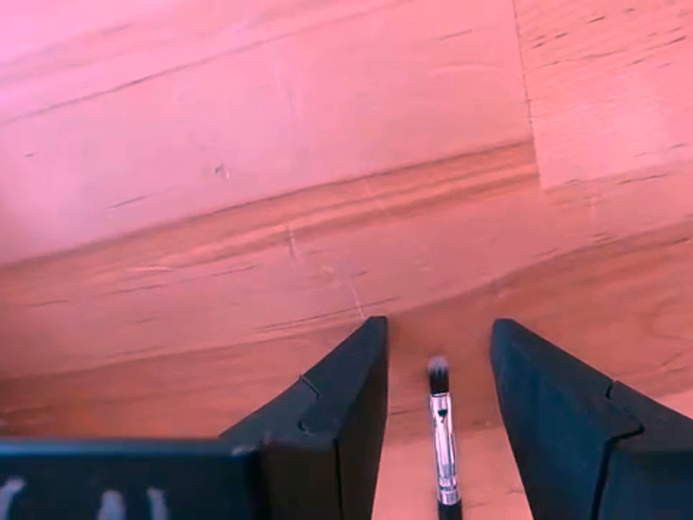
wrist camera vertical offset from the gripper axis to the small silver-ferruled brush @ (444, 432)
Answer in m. 0.018 m down
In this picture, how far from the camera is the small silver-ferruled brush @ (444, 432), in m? ~0.108 m
